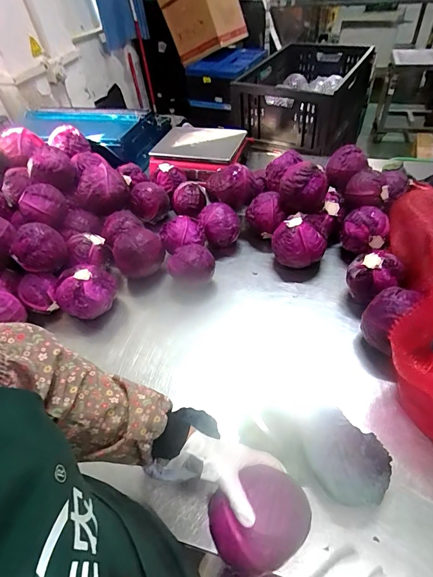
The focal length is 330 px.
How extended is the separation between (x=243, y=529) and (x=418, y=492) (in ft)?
1.05

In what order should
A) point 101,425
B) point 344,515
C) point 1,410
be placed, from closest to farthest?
1. point 1,410
2. point 101,425
3. point 344,515

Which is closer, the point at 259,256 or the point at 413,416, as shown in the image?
the point at 413,416

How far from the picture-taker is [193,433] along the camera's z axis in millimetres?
436

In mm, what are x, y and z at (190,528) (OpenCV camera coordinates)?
(-41, 380, 500)

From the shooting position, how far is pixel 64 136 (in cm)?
111.5

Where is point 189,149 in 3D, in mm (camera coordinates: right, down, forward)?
(-94, -502, 1262)

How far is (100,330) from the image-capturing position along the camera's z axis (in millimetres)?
807

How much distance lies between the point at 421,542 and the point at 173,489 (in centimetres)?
38.8

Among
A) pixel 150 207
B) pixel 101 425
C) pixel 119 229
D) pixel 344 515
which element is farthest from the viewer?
pixel 150 207

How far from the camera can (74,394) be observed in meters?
0.40

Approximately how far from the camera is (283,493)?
40.5 centimetres

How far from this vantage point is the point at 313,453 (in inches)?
21.58

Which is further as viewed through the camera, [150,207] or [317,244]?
[150,207]

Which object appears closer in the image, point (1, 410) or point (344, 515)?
point (1, 410)

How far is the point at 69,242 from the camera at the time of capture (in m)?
0.86

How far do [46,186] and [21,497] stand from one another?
0.90 m

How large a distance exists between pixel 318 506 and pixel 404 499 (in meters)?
0.14

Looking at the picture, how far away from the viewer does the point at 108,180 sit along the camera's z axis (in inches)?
37.41

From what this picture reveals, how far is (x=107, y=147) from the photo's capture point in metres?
1.23

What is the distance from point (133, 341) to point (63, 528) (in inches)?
22.82

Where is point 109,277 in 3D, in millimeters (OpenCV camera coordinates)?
(-257, -24, 822)

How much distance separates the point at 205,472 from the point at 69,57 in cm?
222.0
